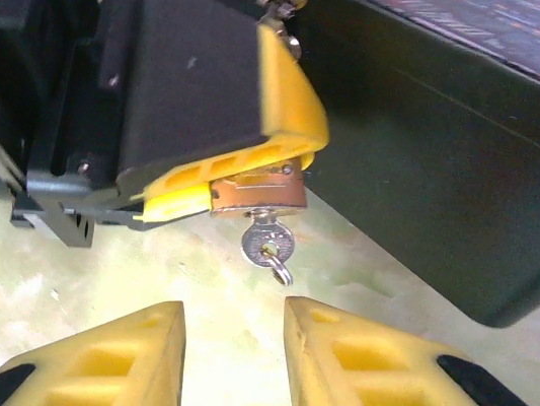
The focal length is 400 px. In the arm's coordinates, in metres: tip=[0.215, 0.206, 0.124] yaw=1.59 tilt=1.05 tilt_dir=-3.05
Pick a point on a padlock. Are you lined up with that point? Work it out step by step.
Padlock: pixel (256, 193)
Going straight down, the gripper lands at: (268, 378)
Gap right in the picture ~ 0.007 m (as if seen from straight overhead; perspective puts the point's pixel left of the landing spot)
Gap up in the picture ~ 0.037 m
Picture right, in the arm's axes = (cos(yaw), sin(yaw)) = (cos(1.59), sin(1.59)) = (-0.019, 1.000)
Picture up, in the arm's axes = (-sin(yaw), cos(yaw)) = (-1.000, -0.019)
Move = gap right * picture right + gap up * picture up = 0.007 * (-0.019, 1.000) + 0.037 * (-1.000, -0.019) = (-0.037, 0.006) m
New position = tip + move = (0.215, 0.206) + (-0.037, 0.006) = (0.178, 0.212) m
Distance to move = sqrt((-0.037)**2 + 0.006**2) = 0.037 m
Lined up (within 0.02 m)? 0.037 >= 0.02, so no
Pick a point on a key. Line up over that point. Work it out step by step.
Key: pixel (265, 246)
Going straight down, the gripper lands at: (268, 378)
Gap right in the picture ~ 0.008 m
Gap up in the picture ~ 0.027 m
Picture right, in the arm's axes = (cos(yaw), sin(yaw)) = (cos(1.59), sin(1.59)) = (-0.019, 1.000)
Picture up, in the arm's axes = (-sin(yaw), cos(yaw)) = (-1.000, -0.019)
Move = gap right * picture right + gap up * picture up = 0.008 * (-0.019, 1.000) + 0.027 * (-1.000, -0.019) = (-0.027, 0.007) m
New position = tip + move = (0.215, 0.206) + (-0.027, 0.007) = (0.188, 0.213) m
Distance to move = sqrt((-0.027)**2 + 0.007**2) = 0.028 m
Lined up to begin with (within 0.02 m)? 0.028 >= 0.02, so no
